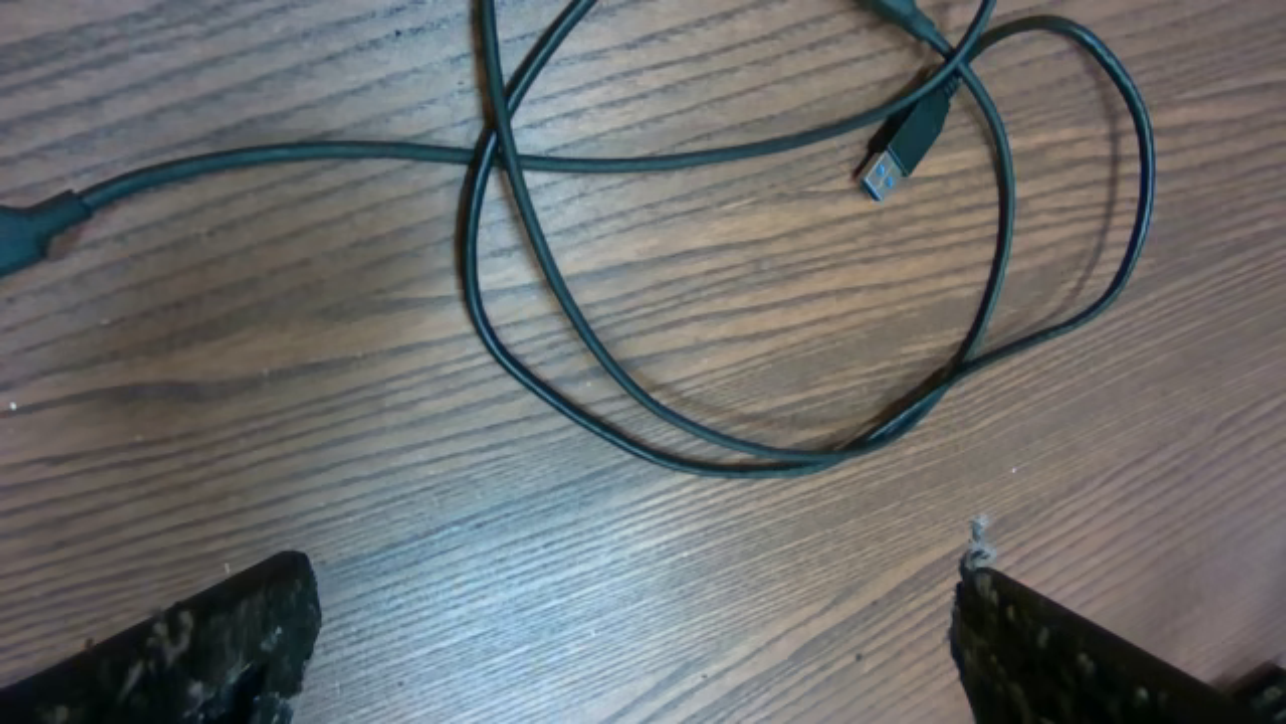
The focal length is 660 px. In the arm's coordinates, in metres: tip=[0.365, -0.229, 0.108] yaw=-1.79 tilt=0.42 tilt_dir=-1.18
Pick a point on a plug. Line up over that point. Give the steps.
Plug: at (37, 222)
Spot straight below the gripper: (512, 393)
Gap right in the picture ≈ -0.109 m
Gap up in the picture ≈ 0.051 m
Picture right, in the arm's axes = (cos(yaw), sin(yaw)) = (cos(-1.79), sin(-1.79)) = (-0.217, -0.976)
Picture up, in the arm's axes = (-sin(yaw), cos(yaw)) = (0.976, -0.217)
Move = gap right × picture right + gap up × picture up = -0.109 × (-0.217, -0.976) + 0.051 × (0.976, -0.217) = (0.073, 0.095) m
Goal = tip + move = (0.365, -0.229) + (0.073, 0.095) = (0.438, -0.134) m
Length of the move = √(0.073² + 0.095²) = 0.120 m
Lined up already (within 0.02 m)? 0.120 ≥ 0.02, so no
